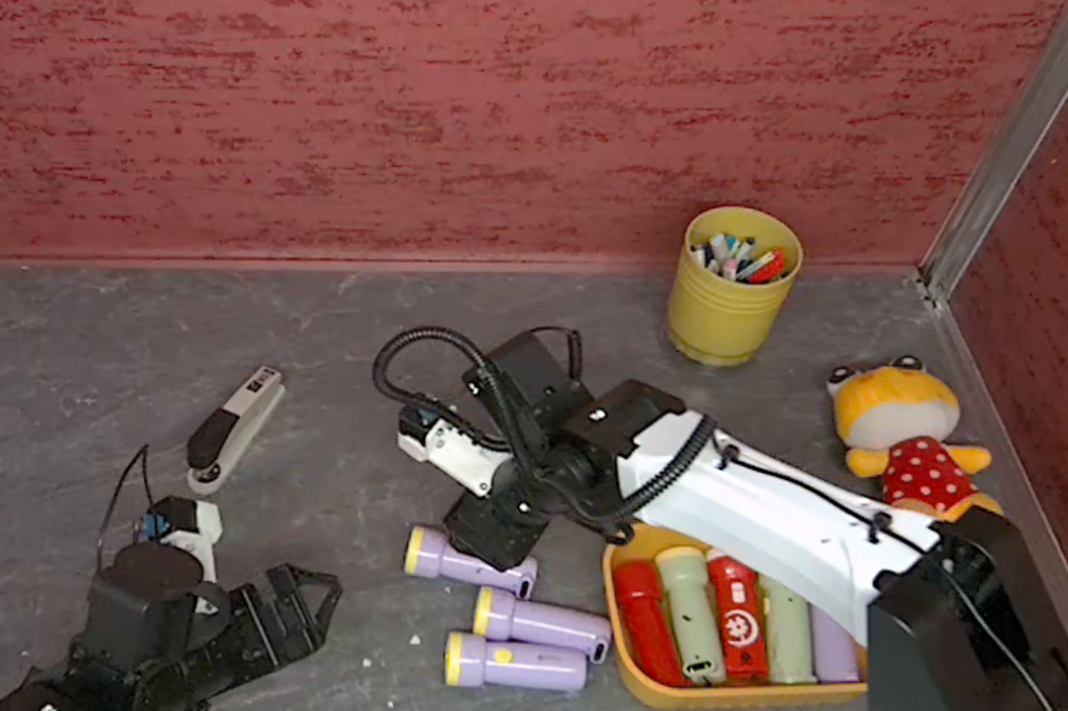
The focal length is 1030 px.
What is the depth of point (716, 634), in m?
0.913
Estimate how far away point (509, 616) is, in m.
0.912
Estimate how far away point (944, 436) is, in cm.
102.2
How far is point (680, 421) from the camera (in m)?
0.643
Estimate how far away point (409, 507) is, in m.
1.032
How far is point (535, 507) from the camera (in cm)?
76.2
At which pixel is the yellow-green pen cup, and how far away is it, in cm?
(733, 275), 105.0 cm
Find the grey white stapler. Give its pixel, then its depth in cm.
(255, 402), 106.7 cm
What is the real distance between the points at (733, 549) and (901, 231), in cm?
79.4
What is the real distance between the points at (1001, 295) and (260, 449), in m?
0.843
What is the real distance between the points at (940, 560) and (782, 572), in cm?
7.8
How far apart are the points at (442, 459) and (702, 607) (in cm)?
29.2
